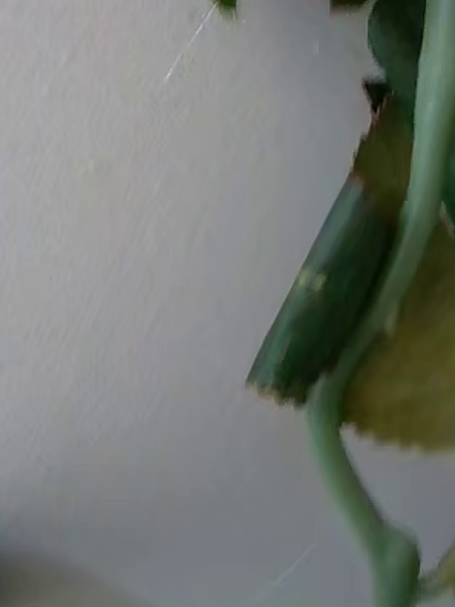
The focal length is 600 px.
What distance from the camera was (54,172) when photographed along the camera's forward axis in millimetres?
96

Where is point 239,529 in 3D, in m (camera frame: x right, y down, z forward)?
(0.002, 0.040, 0.111)

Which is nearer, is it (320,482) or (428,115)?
(428,115)

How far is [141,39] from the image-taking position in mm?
93

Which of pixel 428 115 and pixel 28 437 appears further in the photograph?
pixel 28 437

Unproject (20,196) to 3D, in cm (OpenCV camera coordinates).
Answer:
(-3.3, -1.7, 9.7)

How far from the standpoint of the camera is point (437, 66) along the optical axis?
0.068m

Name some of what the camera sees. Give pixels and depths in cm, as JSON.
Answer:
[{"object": "stem", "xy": [385, 557], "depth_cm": 11.2}]

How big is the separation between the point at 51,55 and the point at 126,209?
1.06 inches

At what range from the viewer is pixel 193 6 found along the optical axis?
0.092m

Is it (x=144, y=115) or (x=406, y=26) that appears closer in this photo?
(x=406, y=26)

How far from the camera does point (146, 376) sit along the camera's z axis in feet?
0.341

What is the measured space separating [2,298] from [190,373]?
0.034 meters

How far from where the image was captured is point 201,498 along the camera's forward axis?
0.109 metres

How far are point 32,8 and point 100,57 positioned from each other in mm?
13

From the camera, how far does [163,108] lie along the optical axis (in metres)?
0.095

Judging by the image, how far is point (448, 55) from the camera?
0.066 m
